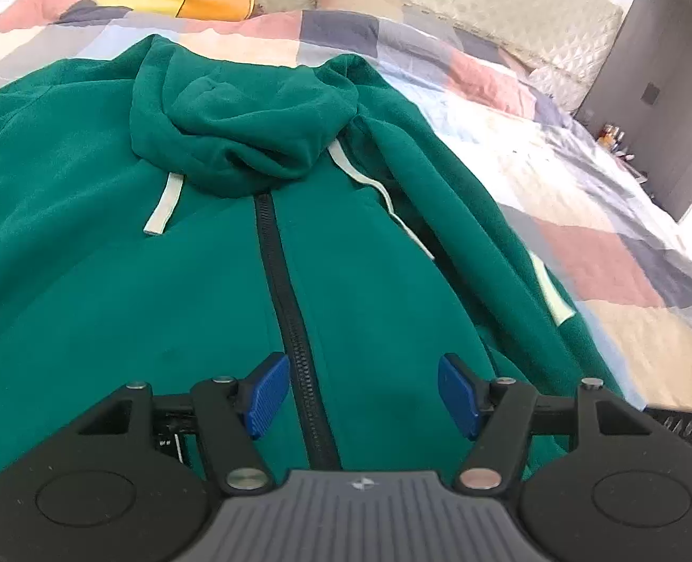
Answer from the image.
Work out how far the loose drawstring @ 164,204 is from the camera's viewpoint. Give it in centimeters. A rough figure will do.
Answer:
27 centimeters.
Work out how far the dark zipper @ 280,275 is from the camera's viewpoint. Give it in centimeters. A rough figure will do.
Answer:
24 centimeters.
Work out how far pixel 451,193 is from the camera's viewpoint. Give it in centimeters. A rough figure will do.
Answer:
30 centimeters.
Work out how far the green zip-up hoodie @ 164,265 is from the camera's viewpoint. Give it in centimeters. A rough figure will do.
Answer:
23 centimeters.
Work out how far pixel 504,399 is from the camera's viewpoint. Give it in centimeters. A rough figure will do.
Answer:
9 centimeters.
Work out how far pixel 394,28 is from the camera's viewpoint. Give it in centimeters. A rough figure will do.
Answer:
73 centimeters.
